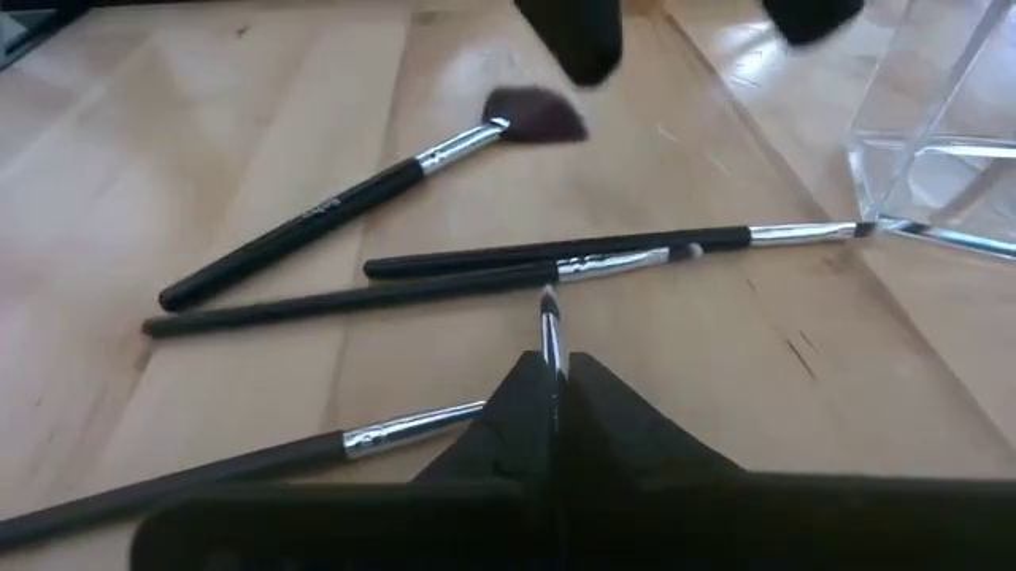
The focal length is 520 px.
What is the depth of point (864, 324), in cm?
15.4
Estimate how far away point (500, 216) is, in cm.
19.7
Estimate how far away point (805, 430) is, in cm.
13.2
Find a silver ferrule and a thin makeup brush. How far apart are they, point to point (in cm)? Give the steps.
Silver ferrule: pixel (481, 135), depth ≈ 22.7 cm
Thin makeup brush: pixel (594, 267), depth ≈ 17.0 cm
Gap in the image plane ≈ 7.2 cm
Depth gap = 22.7 - 17.0 = 5.7 cm
Straight-line distance = √(gap in the image plane² + depth gap²) = √(7.2² + 5.7²) = 9.2 cm
